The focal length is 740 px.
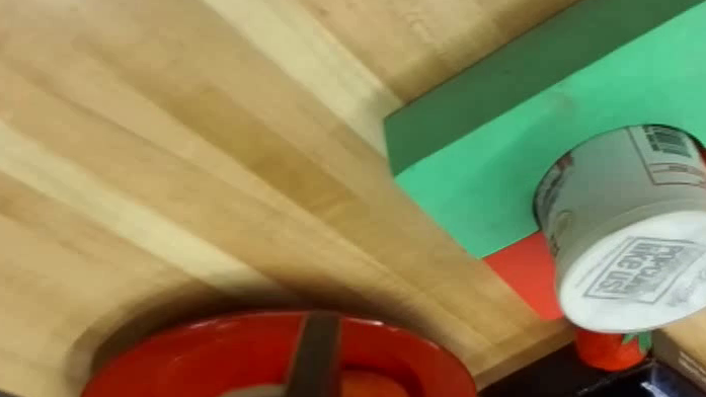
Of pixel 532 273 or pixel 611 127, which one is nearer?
pixel 611 127

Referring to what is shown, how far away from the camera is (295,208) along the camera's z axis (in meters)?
0.378

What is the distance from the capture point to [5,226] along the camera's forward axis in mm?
374

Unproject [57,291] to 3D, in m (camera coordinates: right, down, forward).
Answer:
(-0.159, 0.051, 0.413)

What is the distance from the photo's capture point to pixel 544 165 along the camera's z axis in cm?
31.3

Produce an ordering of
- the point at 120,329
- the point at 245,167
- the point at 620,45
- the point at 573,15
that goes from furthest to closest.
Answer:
the point at 120,329, the point at 245,167, the point at 573,15, the point at 620,45

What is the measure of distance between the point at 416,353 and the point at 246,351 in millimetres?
104

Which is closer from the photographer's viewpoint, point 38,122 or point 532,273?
point 38,122

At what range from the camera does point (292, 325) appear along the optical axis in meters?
0.426

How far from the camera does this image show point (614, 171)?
0.288 metres

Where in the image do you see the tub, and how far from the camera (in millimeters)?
(652, 271), 294 millimeters

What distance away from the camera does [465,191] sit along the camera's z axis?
32.0 centimetres

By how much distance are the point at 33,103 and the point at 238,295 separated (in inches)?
6.13

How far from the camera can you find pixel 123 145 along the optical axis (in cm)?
34.1

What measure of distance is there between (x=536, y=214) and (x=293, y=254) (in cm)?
13.7

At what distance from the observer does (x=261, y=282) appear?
420mm

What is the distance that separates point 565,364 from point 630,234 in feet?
0.788

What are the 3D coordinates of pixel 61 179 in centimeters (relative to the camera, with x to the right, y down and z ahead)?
(-13.3, -0.8, 35.4)
